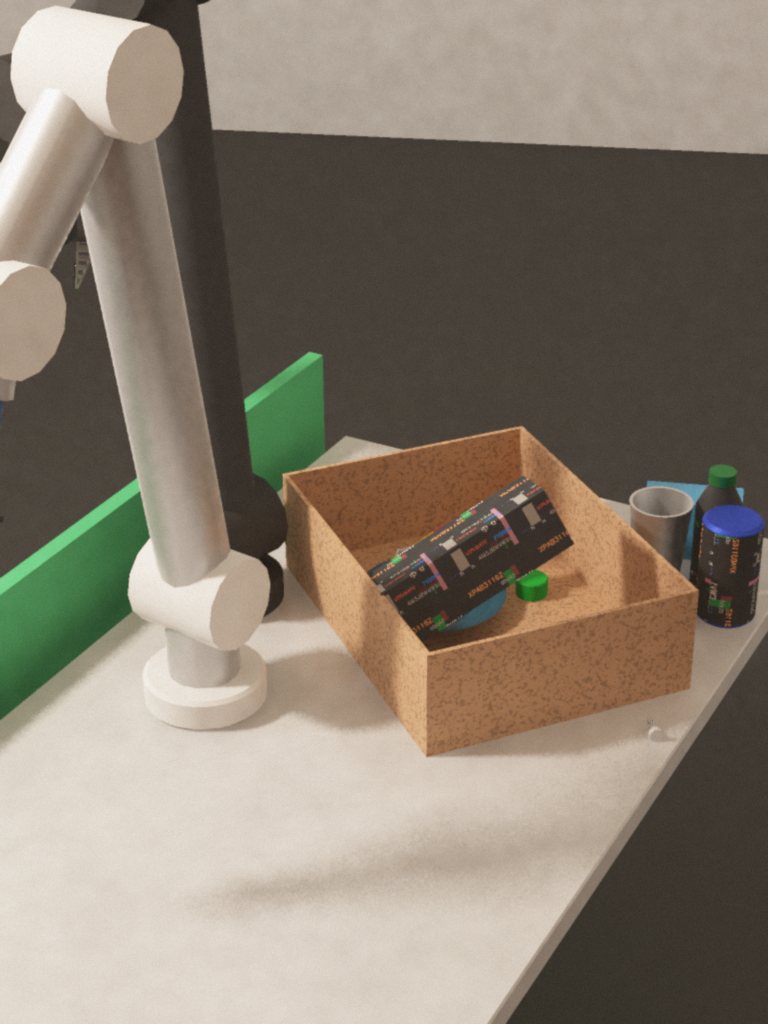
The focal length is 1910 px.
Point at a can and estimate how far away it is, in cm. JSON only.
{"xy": [729, 566], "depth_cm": 204.4}
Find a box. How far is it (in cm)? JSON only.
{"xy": [473, 557], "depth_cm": 193.6}
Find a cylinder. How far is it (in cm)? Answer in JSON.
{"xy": [532, 586], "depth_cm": 212.0}
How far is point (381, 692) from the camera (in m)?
1.976
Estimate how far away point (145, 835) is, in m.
1.784
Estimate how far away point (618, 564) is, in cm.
207.4
